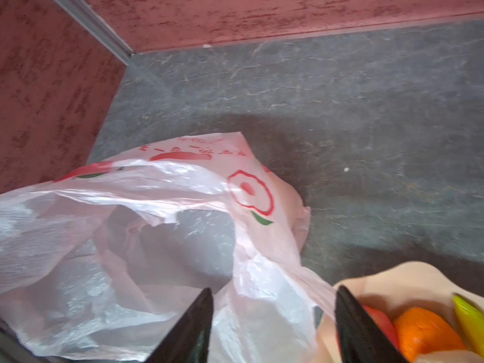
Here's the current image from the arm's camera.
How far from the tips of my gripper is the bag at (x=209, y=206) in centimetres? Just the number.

11.2

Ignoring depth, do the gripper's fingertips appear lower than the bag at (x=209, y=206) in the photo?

yes

